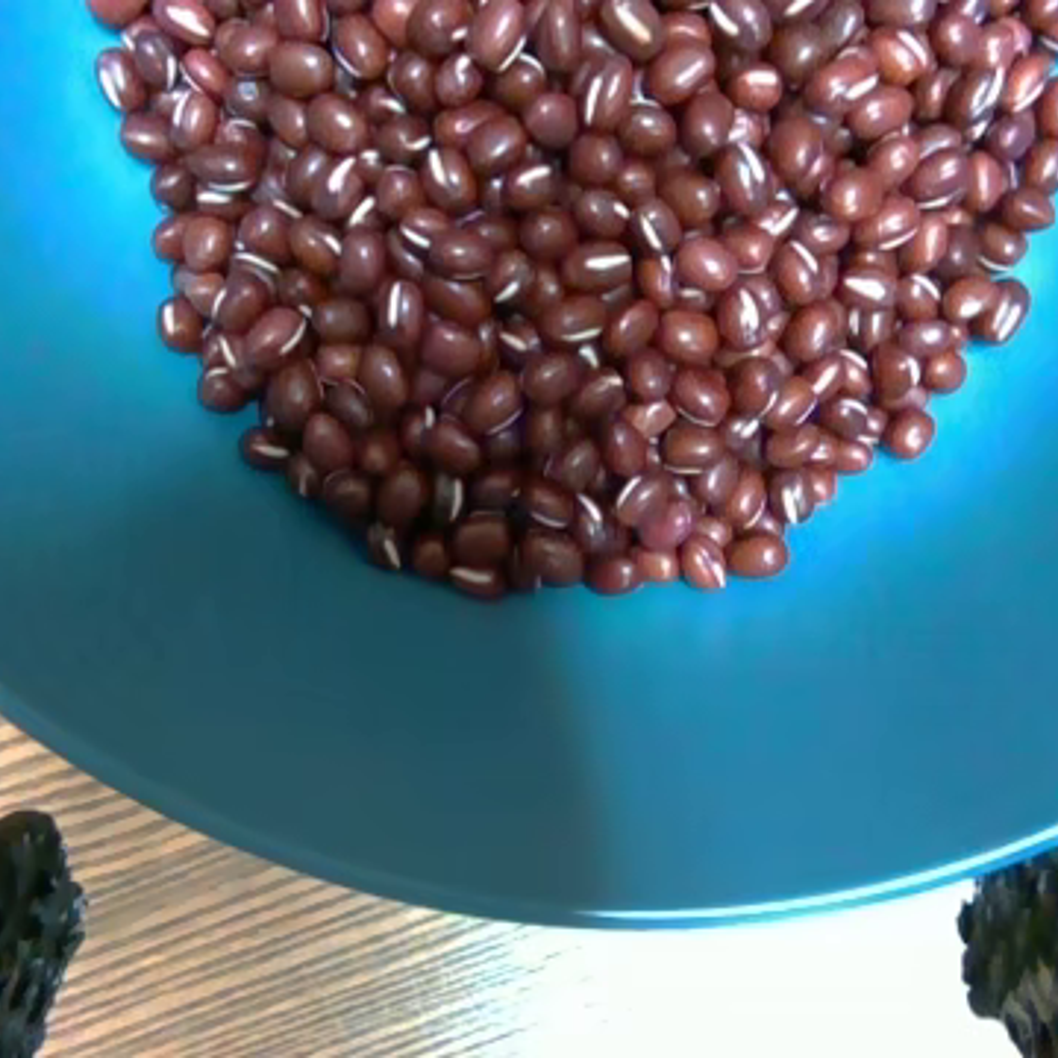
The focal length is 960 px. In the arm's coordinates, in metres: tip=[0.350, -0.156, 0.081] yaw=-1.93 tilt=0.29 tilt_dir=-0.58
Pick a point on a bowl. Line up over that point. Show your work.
Bowl: pixel (821, 736)
Where the gripper would land: (532, 868)
Gap right in the image ≈ 0.031 m
Gap up in the image ≈ 0.011 m
Image right, in the arm's axes = (cos(yaw), sin(yaw)) = (cos(-1.93), sin(-1.93)) = (-0.352, -0.936)
Image up, in the arm's axes = (-sin(yaw), cos(yaw)) = (0.936, -0.352)
Move = gap right × image right + gap up × image up = 0.031 × (-0.352, -0.936) + 0.011 × (0.936, -0.352) = (-0.001, -0.033) m
Target = tip + move = (0.350, -0.156) + (-0.001, -0.033) = (0.349, -0.189) m
Distance to move = √((-0.001)² + (-0.033)²) = 0.033 m
Lined up before moving (within 0.02 m)? 0.033 ≥ 0.02, so no
